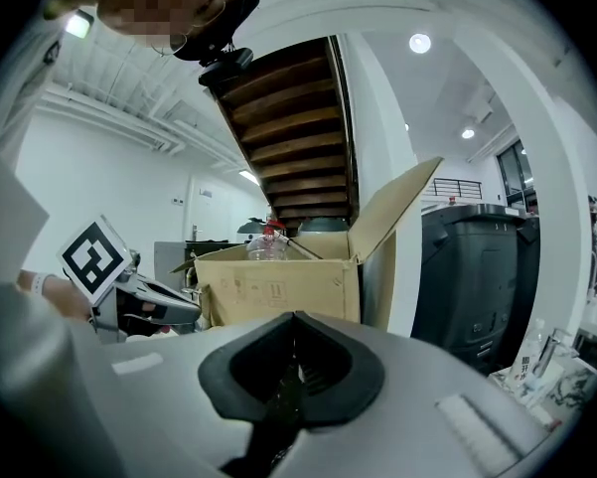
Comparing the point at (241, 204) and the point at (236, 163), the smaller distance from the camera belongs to the point at (236, 163).
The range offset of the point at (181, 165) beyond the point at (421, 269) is 1.46 m.
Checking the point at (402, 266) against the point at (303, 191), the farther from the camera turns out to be the point at (303, 191).
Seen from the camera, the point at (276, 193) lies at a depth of 2.29 m.
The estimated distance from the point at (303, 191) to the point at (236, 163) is 1.48 m.
